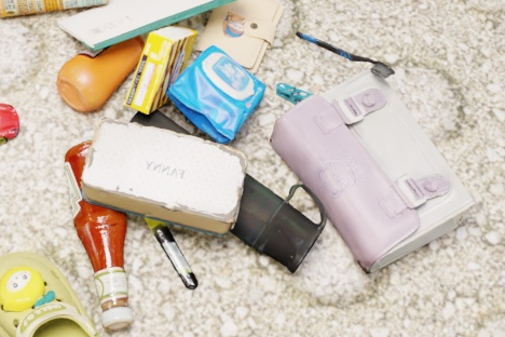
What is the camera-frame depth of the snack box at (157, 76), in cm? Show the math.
Edge pixels: (175, 26), (145, 114)
Physical size across the line of sight: about 10.6 cm
Size in pixels = sqrt((175 - 145)^2 + (114 - 26)^2) = 93 px
Focal length: about 990 px
Depth = focal length * physical size / size in pixels = 990 * 10.6 / 93 = 112.8 cm
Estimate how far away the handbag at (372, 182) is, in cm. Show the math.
Edge pixels: (312, 95), (423, 245)
Physical size across the line of sight: about 21.1 cm
Size in pixels = sqrt((423 - 312)^2 + (245 - 95)^2) = 187 px
Depth = focal length * physical size / size in pixels = 990 * 21.1 / 187 = 111.7 cm
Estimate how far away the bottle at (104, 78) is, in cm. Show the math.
Edge pixels: (138, 36), (74, 110)
Physical size across the line of sight: about 11.8 cm
Size in pixels = sqrt((138 - 74)^2 + (110 - 36)^2) = 98 px
Depth = focal length * physical size / size in pixels = 990 * 11.8 / 98 = 119.2 cm
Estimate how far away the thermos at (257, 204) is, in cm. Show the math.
Edge pixels: (131, 120), (320, 235)
Physical size across the line of sight: about 24.8 cm
Size in pixels = sqrt((320 - 131)^2 + (235 - 120)^2) = 221 px
Depth = focal length * physical size / size in pixels = 990 * 24.8 / 221 = 111.1 cm
